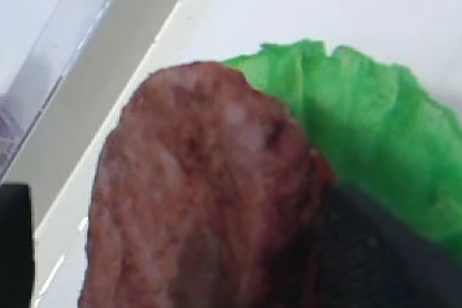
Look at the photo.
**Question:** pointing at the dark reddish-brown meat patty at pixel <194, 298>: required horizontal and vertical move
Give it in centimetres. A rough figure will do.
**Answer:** 0 to the right, then 1 down

